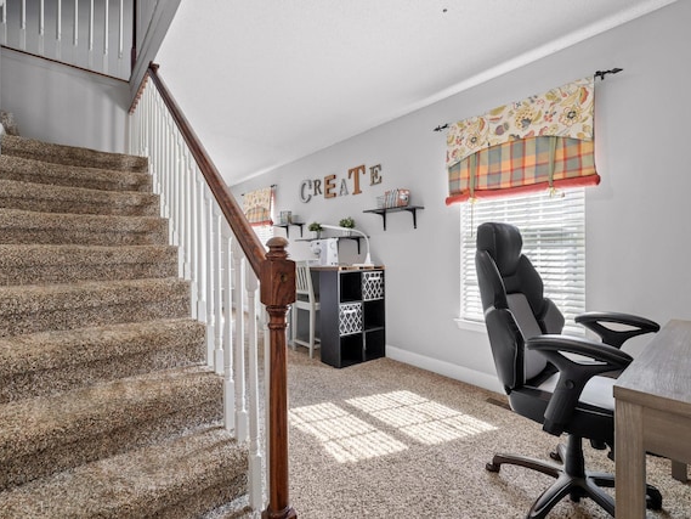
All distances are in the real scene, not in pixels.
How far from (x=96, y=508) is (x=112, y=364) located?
1.98ft

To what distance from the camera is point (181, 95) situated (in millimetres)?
3313

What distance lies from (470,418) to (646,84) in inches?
86.5

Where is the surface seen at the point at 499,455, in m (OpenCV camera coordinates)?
(0.73, 0.93, 1.75)

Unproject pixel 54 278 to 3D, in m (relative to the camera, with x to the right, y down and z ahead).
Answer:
(-1.40, 0.09, 1.87)

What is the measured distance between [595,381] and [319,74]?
262cm

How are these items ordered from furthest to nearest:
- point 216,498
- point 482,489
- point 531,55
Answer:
1. point 531,55
2. point 482,489
3. point 216,498

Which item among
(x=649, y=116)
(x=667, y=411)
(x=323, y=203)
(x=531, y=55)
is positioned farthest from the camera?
(x=323, y=203)

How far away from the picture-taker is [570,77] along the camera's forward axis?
2357 mm

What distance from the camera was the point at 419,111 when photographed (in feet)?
11.2

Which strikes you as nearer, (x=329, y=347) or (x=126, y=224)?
(x=126, y=224)

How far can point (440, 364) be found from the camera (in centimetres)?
321

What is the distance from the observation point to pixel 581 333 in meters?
2.36

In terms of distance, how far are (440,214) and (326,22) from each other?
5.58 feet

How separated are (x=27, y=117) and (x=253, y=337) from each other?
10.7 feet

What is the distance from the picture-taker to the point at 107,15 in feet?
11.5

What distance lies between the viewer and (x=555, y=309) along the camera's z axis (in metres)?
1.80

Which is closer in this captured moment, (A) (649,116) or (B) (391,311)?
(A) (649,116)

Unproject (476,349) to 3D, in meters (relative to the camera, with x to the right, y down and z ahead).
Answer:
(1.04, 0.71, 2.92)

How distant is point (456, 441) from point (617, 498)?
1340 mm

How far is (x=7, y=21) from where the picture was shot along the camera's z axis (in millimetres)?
3376

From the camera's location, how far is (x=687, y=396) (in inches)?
28.7

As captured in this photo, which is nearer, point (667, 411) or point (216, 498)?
point (667, 411)
